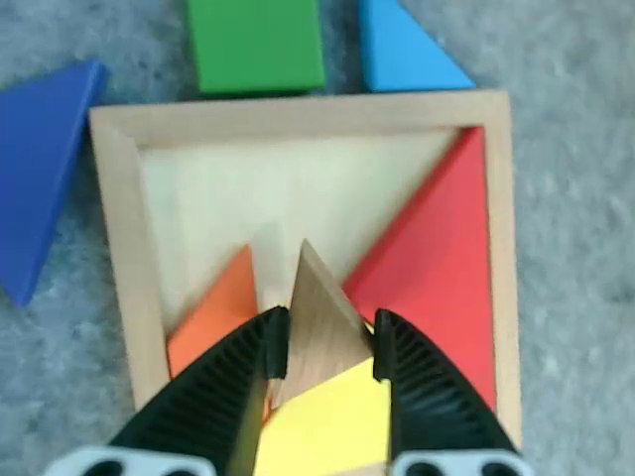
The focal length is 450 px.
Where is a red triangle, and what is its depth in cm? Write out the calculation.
Position in the image: (437, 279)
Endpoints: (352, 273), (489, 267)
Apparent span = √((489 − 352)² + (273 − 267)²) = 137 px
Actual span ≈ 4.5 cm
Depth = focal length × actual span ÷ apparent span = 450 × 4.5 ÷ 137 = 14.8 cm
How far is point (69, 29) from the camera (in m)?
0.115
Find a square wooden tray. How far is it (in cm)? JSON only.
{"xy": [299, 108], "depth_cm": 12.5}
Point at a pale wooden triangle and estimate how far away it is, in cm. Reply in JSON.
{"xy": [316, 321], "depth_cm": 11.1}
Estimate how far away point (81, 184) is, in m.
0.119
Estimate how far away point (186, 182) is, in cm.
12.6
